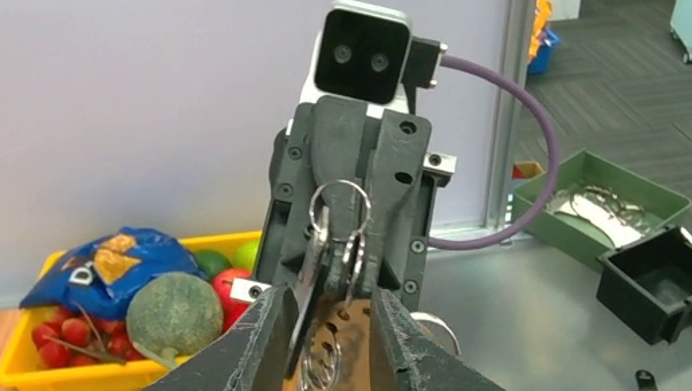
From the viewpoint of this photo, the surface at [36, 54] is 28.7 inches away.
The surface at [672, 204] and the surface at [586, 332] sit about 11.0 inches from each other.
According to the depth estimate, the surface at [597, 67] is 132.6 inches from the camera.
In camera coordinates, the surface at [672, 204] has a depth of 35.7 inches.
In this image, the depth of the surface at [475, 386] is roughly 3.4 inches.
